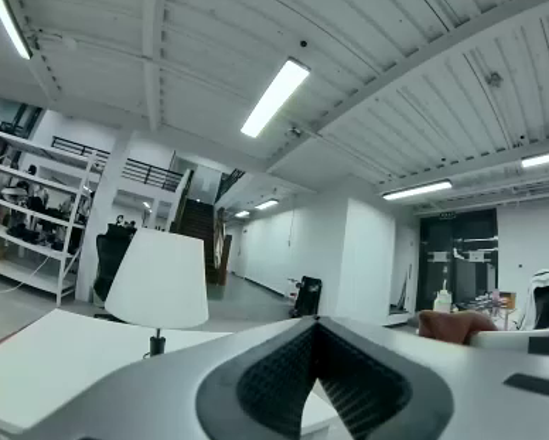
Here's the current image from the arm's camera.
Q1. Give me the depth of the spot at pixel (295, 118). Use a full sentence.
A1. The distance between the lens and the spot at pixel (295, 118) is 252.8cm.

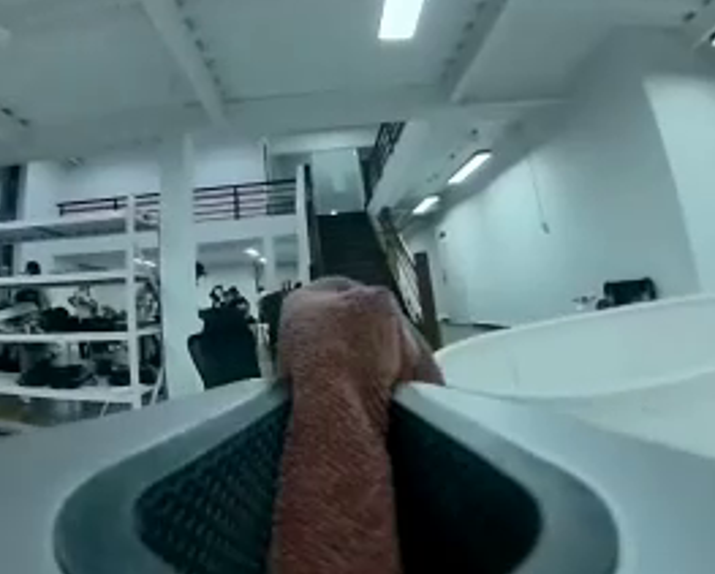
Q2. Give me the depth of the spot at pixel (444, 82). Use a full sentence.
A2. The distance between the lens and the spot at pixel (444, 82) is 315.4cm.

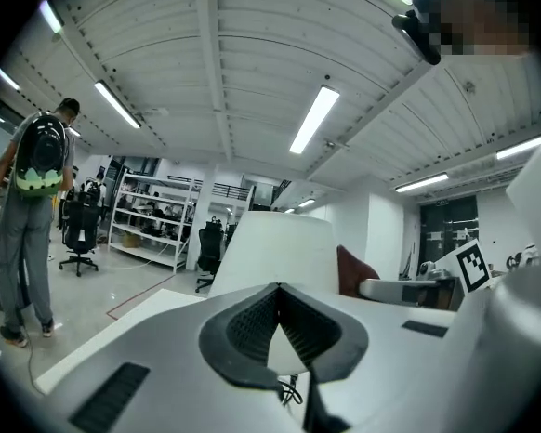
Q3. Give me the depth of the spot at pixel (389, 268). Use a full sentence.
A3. The distance between the lens and the spot at pixel (389, 268) is 260.6cm.

